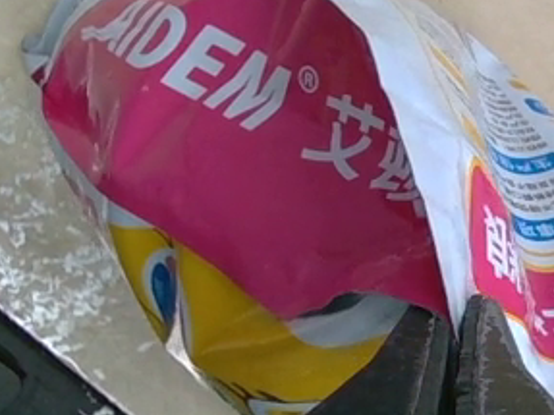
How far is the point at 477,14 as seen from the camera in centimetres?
44.0

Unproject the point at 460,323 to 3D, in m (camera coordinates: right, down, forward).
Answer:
(0.029, 0.019, 0.133)

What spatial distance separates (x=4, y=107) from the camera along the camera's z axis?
0.38 metres

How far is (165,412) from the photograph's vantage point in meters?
0.44

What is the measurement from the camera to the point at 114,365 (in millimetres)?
425

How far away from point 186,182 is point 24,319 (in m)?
0.23

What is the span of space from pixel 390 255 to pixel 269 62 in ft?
0.22

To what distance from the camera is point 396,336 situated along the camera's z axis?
12.1cm

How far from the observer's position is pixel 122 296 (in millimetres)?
417

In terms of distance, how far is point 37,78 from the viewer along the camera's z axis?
14.81 inches

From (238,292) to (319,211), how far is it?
31 millimetres

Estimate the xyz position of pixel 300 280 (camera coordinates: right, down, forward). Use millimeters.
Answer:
(6, 15, 181)

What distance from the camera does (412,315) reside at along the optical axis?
0.13m

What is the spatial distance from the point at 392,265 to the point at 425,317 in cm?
3.4

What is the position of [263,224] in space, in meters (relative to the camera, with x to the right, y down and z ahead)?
(-0.002, 0.004, 0.191)

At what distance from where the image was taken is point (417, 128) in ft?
0.51

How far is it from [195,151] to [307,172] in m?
0.03
